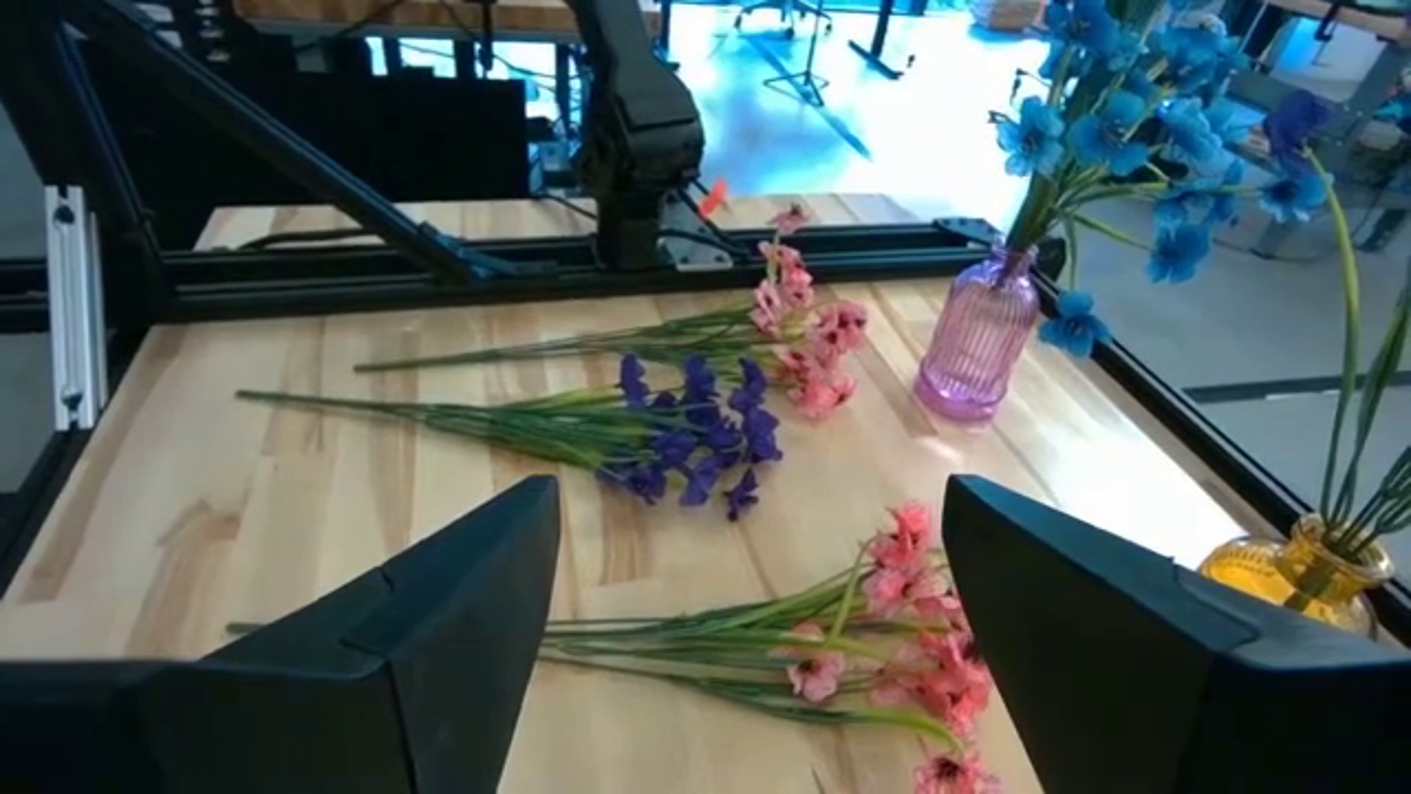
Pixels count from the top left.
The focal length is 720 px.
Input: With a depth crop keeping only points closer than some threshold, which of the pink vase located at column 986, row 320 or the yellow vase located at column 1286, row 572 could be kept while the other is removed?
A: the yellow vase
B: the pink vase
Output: A
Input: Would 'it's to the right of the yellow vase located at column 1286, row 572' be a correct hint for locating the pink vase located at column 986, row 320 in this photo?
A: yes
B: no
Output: B
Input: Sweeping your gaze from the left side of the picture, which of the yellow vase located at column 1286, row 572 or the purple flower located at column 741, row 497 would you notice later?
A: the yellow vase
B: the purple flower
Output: A
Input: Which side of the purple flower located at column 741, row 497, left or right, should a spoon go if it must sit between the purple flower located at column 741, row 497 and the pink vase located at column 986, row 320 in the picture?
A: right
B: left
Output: A
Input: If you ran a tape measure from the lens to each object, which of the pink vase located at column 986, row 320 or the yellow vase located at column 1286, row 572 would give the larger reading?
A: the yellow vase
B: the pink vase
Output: B
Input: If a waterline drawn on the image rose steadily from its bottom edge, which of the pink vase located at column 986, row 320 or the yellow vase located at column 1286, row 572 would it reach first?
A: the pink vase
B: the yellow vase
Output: B
